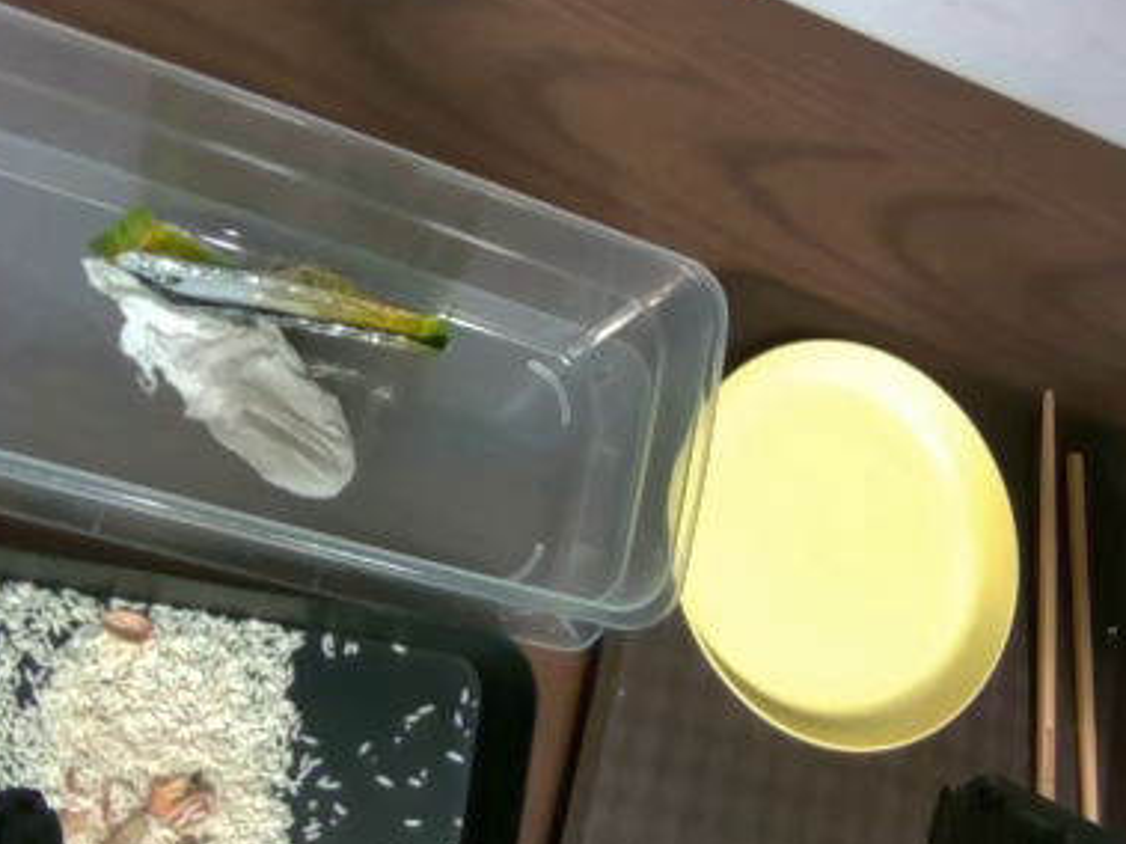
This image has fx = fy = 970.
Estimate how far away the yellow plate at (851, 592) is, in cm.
45.8
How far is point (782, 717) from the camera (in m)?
0.42
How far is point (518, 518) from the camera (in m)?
0.41
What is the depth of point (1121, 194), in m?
0.55
